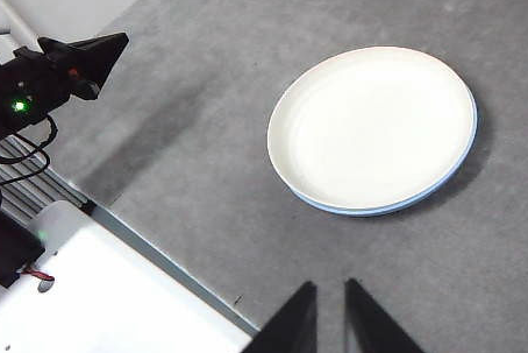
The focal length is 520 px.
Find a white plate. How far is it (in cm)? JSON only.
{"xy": [373, 126], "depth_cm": 52.9}
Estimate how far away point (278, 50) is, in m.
0.668
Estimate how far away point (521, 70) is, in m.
0.527
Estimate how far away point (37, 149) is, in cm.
64.8
